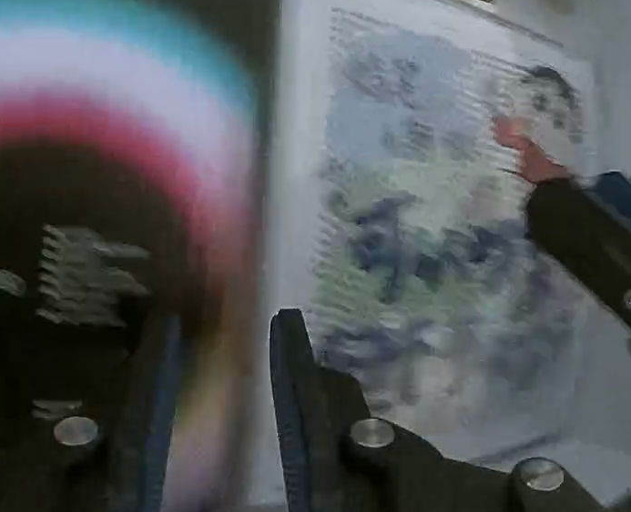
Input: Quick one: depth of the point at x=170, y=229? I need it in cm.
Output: approx. 15.7 cm
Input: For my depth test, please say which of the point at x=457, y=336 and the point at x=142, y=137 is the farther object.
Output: the point at x=457, y=336
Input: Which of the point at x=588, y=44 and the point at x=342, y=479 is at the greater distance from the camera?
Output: the point at x=588, y=44
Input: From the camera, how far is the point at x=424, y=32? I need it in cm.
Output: approx. 20.7 cm
